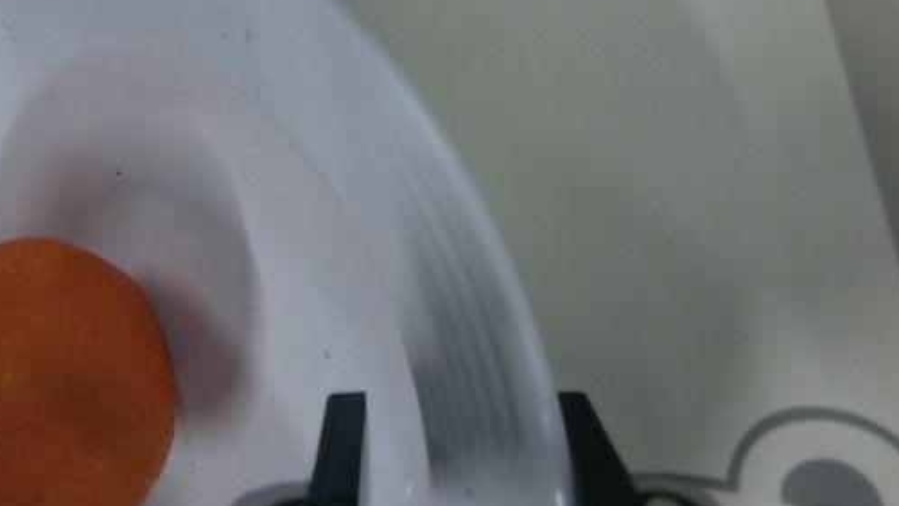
Calculate the tool-frame translation, excluding approach, that aligns the gripper with the plate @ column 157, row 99. (Unit: millimeters) left: 69; up: 63
Suppose you drive the end effector forward by 110 mm. Would you still come up short of the plate? Write 1 for yes and 0 for no. 0
